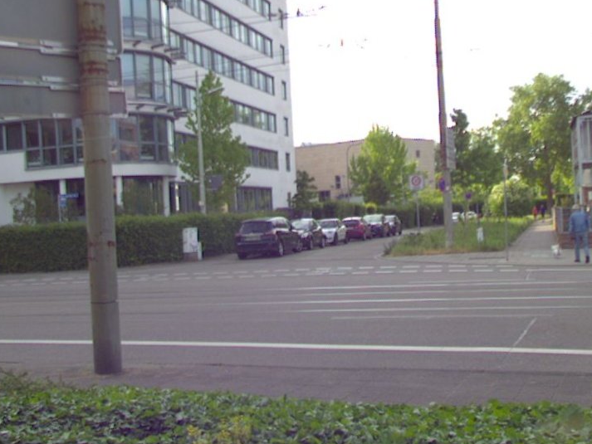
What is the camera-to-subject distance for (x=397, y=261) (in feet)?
96.1

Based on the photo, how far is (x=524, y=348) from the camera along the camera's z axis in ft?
34.5

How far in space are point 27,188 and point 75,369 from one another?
113ft

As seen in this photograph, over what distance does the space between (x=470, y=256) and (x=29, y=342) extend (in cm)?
1906

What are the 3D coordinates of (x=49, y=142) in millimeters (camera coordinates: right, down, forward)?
(-14366, -4527, 47840)

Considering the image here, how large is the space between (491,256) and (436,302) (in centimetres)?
1358

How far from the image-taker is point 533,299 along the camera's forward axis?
15.4 meters

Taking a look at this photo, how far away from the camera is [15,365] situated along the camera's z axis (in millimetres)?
10752

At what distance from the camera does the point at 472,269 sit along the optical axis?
24.8 m

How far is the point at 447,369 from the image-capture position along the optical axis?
30.9 feet

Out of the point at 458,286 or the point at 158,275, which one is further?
the point at 158,275

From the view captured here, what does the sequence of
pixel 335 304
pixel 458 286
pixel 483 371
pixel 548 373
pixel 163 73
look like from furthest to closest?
pixel 163 73
pixel 458 286
pixel 335 304
pixel 483 371
pixel 548 373

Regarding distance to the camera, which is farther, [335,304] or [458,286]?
[458,286]

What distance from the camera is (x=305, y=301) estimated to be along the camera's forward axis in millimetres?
17089

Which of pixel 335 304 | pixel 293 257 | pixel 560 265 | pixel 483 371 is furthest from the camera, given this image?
pixel 293 257

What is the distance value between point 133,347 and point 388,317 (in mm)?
4358

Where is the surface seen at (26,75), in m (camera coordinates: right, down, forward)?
(-2.93, -1.55, 8.91)

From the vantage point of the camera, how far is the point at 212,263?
3496cm

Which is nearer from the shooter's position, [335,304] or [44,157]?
[335,304]

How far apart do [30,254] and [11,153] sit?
1178 cm

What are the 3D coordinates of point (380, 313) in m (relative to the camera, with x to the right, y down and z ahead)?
(1.47, 1.54, 14.45)

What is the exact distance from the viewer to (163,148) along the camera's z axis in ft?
141

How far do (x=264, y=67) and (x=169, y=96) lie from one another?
2528 cm
